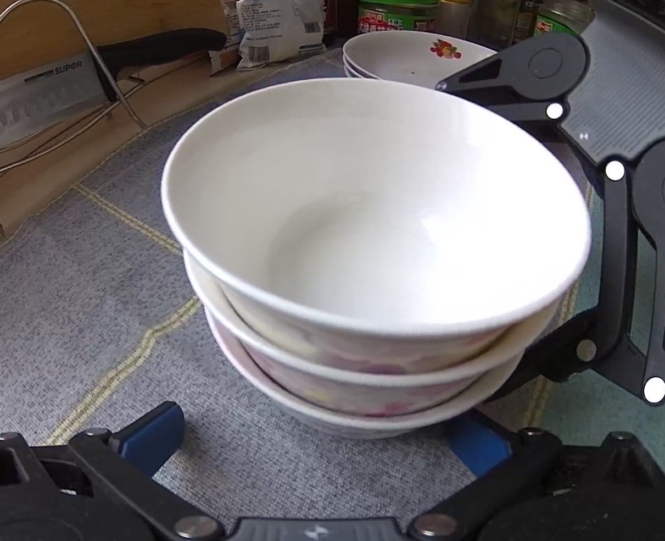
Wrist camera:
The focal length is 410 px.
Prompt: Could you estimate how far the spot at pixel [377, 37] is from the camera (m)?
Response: 0.344 m

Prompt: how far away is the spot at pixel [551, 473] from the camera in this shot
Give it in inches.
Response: 3.4 in

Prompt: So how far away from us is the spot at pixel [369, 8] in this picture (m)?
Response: 0.409 m

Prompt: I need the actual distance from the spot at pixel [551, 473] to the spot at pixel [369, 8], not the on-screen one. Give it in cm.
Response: 48.2 cm

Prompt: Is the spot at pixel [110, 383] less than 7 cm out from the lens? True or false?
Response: False

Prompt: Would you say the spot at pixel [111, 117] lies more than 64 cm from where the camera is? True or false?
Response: False

